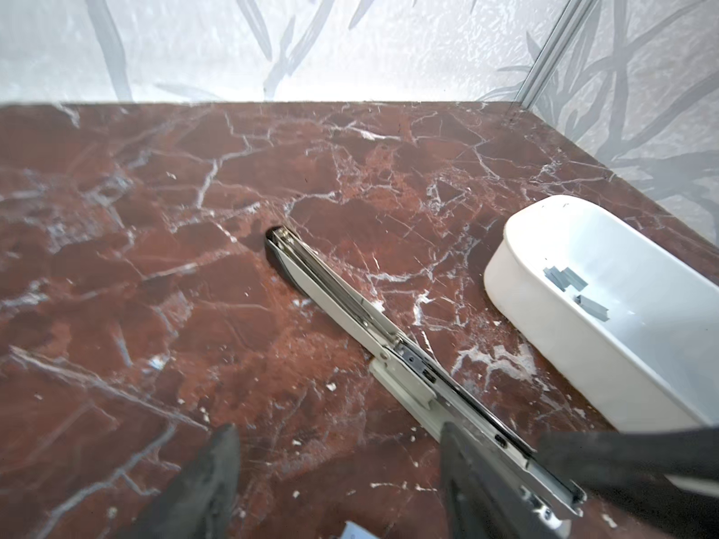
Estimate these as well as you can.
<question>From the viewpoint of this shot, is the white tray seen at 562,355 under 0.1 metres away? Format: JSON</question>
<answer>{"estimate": false}</answer>
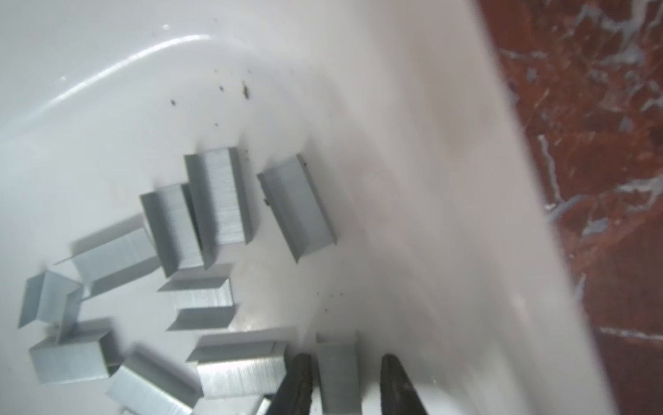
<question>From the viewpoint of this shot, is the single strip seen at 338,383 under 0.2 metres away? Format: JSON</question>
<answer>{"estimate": true}</answer>
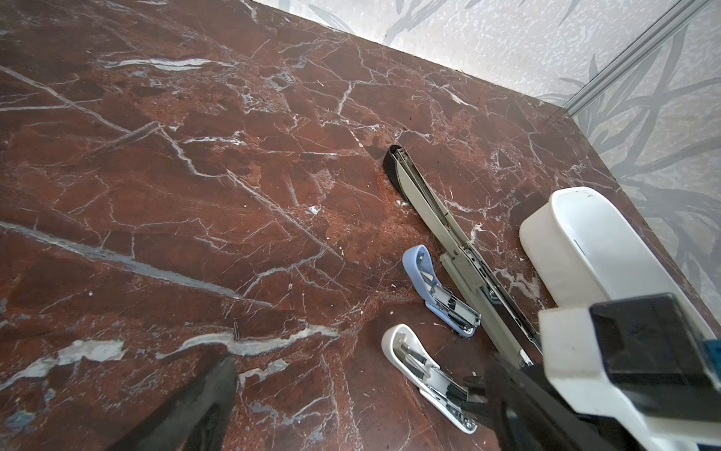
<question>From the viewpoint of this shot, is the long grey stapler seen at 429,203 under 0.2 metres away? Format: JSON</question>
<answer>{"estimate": false}</answer>
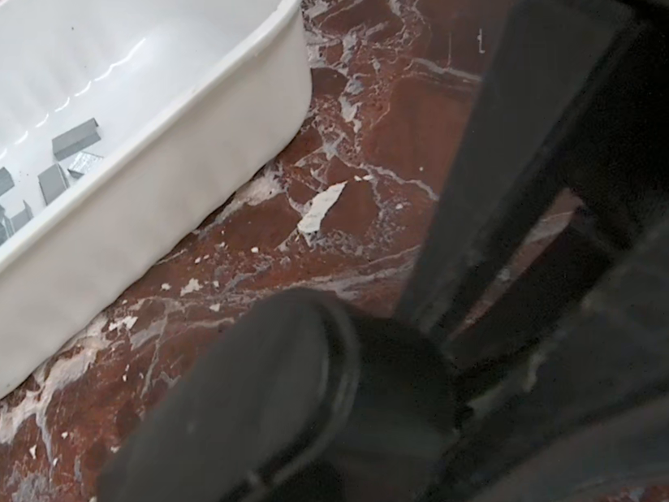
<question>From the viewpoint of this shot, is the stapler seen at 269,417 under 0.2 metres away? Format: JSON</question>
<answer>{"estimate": true}</answer>
